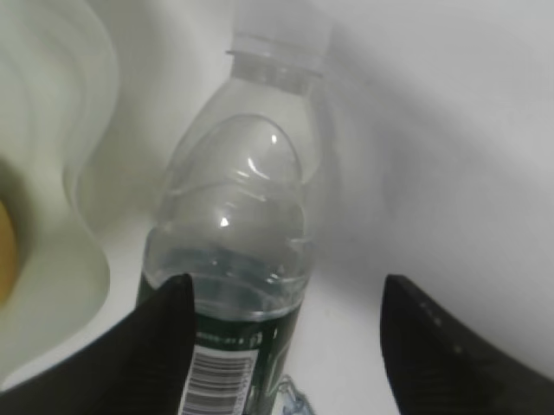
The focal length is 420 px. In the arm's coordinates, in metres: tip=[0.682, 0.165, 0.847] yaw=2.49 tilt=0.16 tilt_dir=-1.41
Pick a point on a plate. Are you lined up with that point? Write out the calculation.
Plate: at (52, 130)
Going straight down, the gripper lands at: (299, 232)
Offset right in the image ≈ -0.102 m
Offset up in the image ≈ 0.041 m
Image right, in the arm's axes = (cos(yaw), sin(yaw)) = (cos(2.49), sin(2.49)) = (-0.795, 0.606)
Image up, in the arm's axes = (-sin(yaw), cos(yaw)) = (-0.606, -0.795)
Move = offset right × image right + offset up × image up = -0.102 × (-0.795, 0.606) + 0.041 × (-0.606, -0.795) = (0.056, -0.094) m
Goal = tip + move = (0.682, 0.165) + (0.056, -0.094) = (0.738, 0.071) m
Distance to move = √(0.056² + (-0.094)²) = 0.109 m
Lined up (within 0.02 m)? 0.109 ≥ 0.02, so no
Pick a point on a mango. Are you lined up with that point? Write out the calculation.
Mango: at (5, 251)
Going straight down, the gripper lands at: (299, 232)
Offset right in the image ≈ -0.114 m
Offset up in the image ≈ -0.005 m
Image right, in the arm's axes = (cos(yaw), sin(yaw)) = (cos(2.49), sin(2.49)) = (-0.795, 0.606)
Image up, in the arm's axes = (-sin(yaw), cos(yaw)) = (-0.606, -0.795)
Move = offset right × image right + offset up × image up = -0.114 × (-0.795, 0.606) + (-0.005) × (-0.606, -0.795) = (0.094, -0.065) m
Goal = tip + move = (0.682, 0.165) + (0.094, -0.065) = (0.776, 0.100) m
Distance to move = √(0.094² + (-0.065)²) = 0.114 m
Lined up (within 0.02 m)? 0.114 ≥ 0.02, so no
